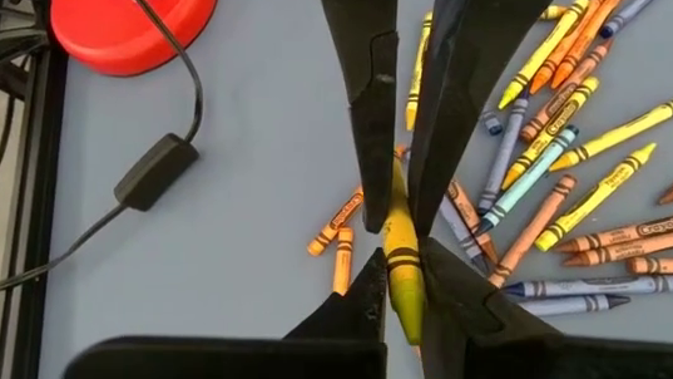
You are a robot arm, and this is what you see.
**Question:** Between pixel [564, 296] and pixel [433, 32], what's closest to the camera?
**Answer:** pixel [433, 32]

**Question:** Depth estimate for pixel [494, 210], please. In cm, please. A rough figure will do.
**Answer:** 24 centimeters

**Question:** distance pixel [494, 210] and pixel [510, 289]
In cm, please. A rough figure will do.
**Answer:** 5 centimeters

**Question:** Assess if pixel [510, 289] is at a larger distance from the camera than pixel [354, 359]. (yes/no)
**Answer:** yes

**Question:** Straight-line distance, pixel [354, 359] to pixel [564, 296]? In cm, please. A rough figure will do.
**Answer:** 23 centimeters

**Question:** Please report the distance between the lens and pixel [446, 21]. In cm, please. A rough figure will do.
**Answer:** 10 centimeters

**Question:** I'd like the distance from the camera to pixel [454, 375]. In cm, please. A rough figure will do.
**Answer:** 6 centimeters

